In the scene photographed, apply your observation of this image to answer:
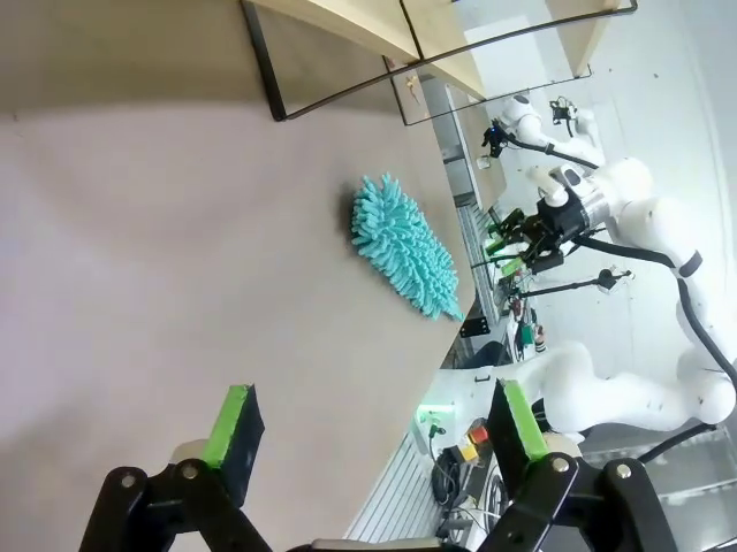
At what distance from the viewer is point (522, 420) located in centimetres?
11.6

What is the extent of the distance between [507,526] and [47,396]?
0.745ft

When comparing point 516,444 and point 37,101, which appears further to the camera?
point 37,101

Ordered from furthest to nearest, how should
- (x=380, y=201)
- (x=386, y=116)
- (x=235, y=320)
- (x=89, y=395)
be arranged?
1. (x=386, y=116)
2. (x=380, y=201)
3. (x=235, y=320)
4. (x=89, y=395)

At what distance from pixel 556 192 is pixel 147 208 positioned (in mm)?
600

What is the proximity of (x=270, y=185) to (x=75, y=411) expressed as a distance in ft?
0.866

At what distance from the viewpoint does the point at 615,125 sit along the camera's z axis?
2177 mm

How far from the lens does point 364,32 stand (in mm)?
245

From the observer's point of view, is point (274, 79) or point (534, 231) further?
point (534, 231)

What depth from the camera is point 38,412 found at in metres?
0.167

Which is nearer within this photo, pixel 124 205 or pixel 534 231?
pixel 124 205

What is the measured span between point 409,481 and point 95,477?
0.739 meters

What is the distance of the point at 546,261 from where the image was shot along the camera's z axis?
675mm

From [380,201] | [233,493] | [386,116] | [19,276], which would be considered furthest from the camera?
[386,116]

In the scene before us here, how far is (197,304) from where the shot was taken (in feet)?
0.938

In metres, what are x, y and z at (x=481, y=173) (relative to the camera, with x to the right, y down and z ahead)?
(0.530, -0.509, 1.856)

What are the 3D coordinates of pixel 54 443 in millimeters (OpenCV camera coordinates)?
(-172, 89, 170)

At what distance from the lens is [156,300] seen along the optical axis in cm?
25.5

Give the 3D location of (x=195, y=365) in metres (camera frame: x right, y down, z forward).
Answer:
(-0.122, 0.059, 0.274)

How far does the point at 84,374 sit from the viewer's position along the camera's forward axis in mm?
198

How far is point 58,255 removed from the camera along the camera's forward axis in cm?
19.5

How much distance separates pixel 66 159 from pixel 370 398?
0.393m

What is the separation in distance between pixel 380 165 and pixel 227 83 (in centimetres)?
31.2
